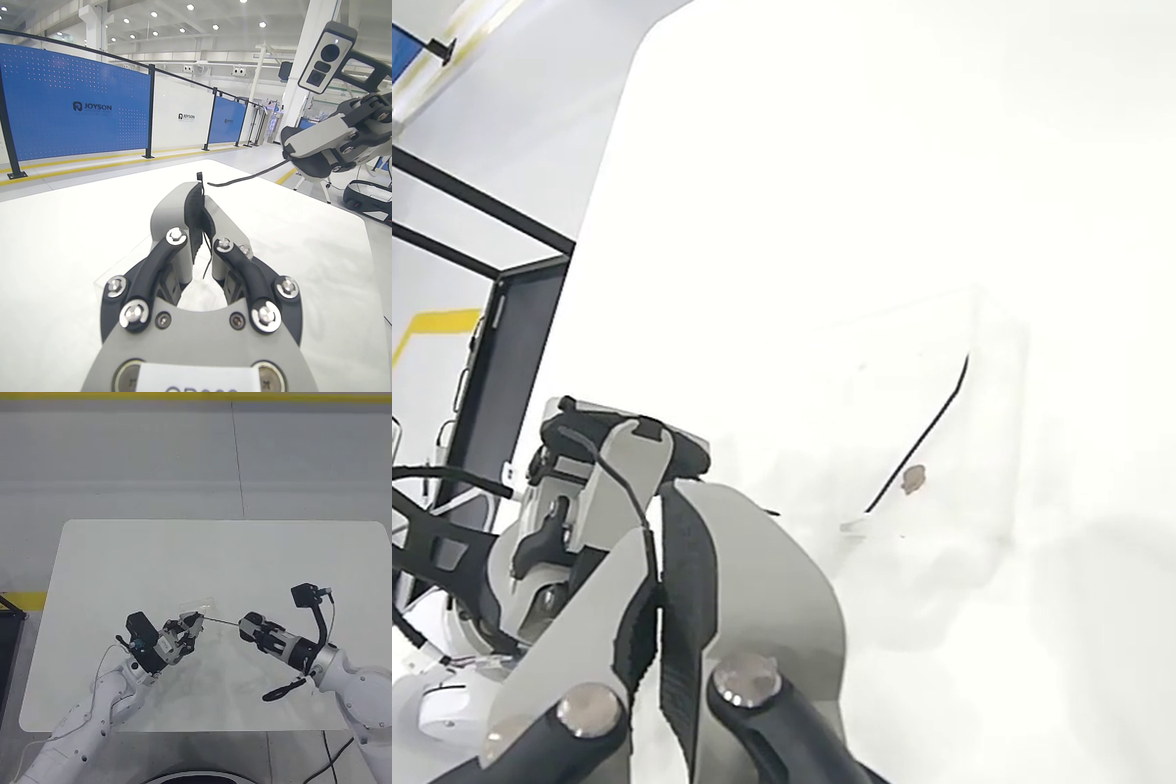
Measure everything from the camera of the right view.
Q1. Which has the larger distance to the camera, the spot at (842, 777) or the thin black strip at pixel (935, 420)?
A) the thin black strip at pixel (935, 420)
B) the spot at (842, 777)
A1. A

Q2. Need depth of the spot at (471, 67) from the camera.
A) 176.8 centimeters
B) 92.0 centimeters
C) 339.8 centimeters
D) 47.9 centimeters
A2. C

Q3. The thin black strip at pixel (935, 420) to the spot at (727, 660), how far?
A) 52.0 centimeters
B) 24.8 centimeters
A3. B

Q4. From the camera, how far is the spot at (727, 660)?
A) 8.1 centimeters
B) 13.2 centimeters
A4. A

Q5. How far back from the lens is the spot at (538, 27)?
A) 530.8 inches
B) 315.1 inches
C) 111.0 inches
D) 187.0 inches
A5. C

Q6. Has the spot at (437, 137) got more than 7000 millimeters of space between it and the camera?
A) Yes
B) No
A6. B

